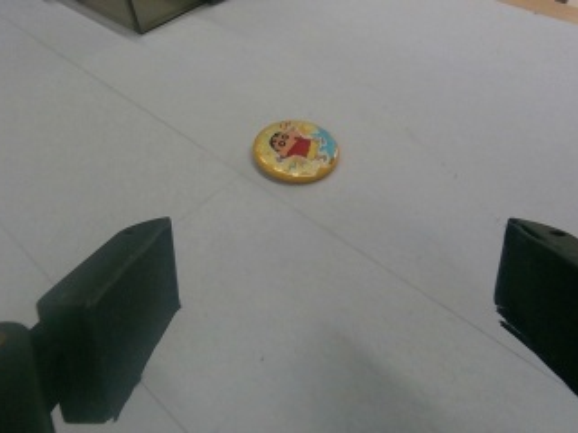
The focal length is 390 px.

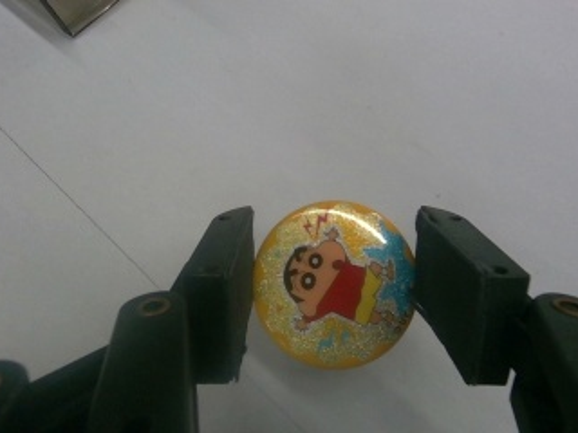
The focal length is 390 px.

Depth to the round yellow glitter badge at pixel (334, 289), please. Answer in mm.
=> The camera is 85 millimeters from the round yellow glitter badge at pixel (334, 289).
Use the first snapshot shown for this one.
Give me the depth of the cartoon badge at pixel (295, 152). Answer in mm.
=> Roughly 198 millimeters from the viewpoint.
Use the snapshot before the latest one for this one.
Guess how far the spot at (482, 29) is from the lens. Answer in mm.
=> Maybe 299 millimeters.
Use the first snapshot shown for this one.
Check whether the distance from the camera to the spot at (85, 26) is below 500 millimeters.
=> yes
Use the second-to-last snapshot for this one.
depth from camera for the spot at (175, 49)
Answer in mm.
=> Roughly 273 millimeters.
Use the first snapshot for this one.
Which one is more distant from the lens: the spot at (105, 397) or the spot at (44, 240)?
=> the spot at (44, 240)
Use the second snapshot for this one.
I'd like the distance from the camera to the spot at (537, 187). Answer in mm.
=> 151 millimeters or so.
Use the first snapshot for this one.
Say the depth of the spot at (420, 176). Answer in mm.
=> Roughly 200 millimeters from the viewpoint.
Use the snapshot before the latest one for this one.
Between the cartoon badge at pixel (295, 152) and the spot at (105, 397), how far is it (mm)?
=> Looks like 150 millimeters.
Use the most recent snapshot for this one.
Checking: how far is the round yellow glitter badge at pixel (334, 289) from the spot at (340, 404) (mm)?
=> Looks like 64 millimeters.
